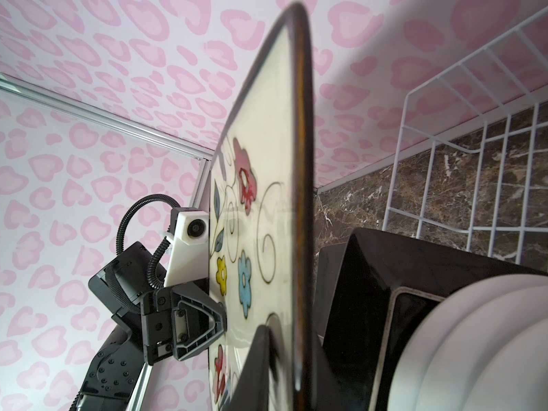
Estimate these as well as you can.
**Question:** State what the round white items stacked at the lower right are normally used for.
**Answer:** They are normally used for serving and eating food.

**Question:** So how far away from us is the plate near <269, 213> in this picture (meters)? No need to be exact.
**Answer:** 0.09

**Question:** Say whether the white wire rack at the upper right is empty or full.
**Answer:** The part of the white wire rack that can be seen is empty.

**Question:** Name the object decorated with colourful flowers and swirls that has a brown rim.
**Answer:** A plate

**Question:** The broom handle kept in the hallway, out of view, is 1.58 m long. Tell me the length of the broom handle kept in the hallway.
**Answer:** The broom handle is 1.58 m long.

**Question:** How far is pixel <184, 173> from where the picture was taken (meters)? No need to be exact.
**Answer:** 0.77

